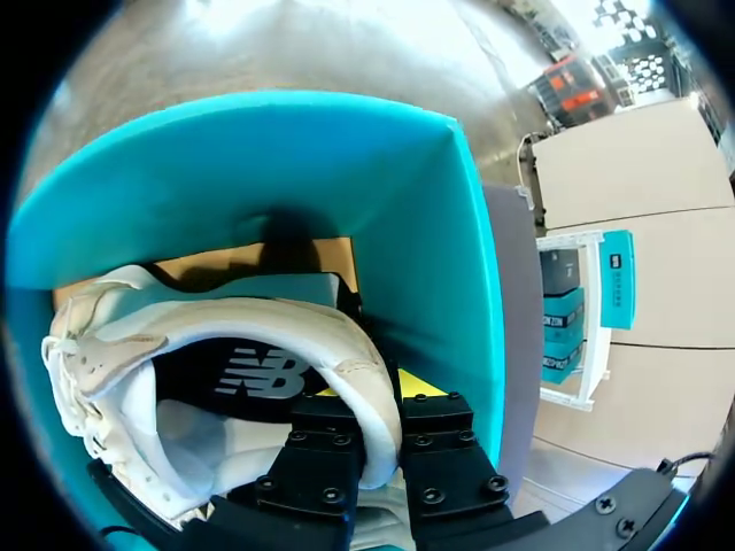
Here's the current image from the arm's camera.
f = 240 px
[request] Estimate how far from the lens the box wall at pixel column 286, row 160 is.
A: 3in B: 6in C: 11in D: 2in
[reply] A
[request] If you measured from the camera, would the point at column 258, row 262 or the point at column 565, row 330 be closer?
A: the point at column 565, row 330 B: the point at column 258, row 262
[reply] B
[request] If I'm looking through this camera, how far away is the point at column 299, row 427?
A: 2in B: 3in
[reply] B
